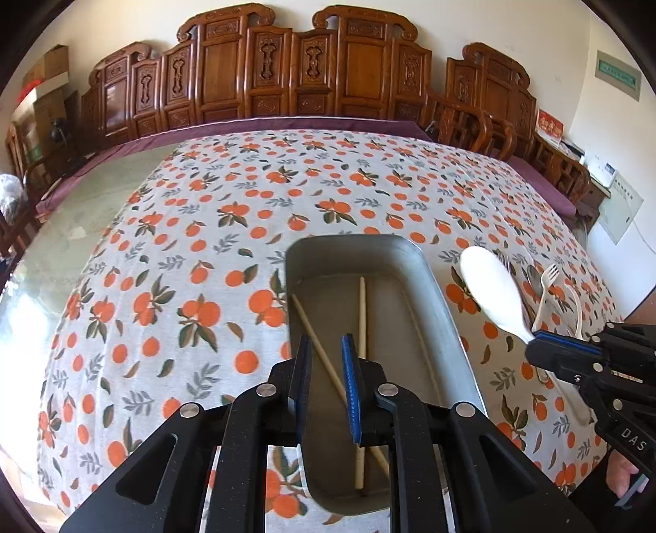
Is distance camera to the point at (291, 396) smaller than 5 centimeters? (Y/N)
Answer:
N
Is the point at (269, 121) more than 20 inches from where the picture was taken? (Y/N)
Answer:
Y
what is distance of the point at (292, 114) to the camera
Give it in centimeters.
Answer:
103.5 centimeters
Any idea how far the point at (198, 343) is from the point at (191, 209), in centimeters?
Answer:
22.0 centimeters
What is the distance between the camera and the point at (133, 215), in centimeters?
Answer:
31.6 centimeters
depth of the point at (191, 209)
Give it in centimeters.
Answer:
32.6 centimeters
